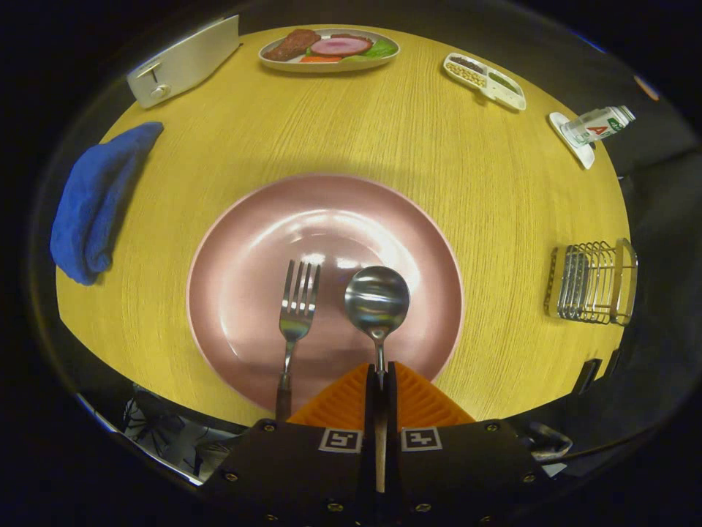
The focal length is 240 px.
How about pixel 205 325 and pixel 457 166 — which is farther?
pixel 457 166

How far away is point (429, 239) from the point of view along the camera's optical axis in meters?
0.17

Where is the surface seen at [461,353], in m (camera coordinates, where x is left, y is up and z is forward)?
(-0.100, -0.097, 0.186)

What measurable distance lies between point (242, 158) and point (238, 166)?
0.034 ft

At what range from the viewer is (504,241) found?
0.20 metres

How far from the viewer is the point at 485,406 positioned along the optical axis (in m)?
0.18

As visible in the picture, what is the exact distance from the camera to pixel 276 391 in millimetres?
151

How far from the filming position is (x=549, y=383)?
0.20 metres

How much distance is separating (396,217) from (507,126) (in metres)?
0.27

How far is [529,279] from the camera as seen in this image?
202mm

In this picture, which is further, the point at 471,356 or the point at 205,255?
the point at 471,356

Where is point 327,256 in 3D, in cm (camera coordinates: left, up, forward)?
(1.8, 0.6, 17.5)

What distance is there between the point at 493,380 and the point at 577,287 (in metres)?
0.16

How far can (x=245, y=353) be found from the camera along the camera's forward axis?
6.26 inches

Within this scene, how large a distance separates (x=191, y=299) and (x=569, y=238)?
1.407 ft

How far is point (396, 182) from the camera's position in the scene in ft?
0.64

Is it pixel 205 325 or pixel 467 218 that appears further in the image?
pixel 467 218
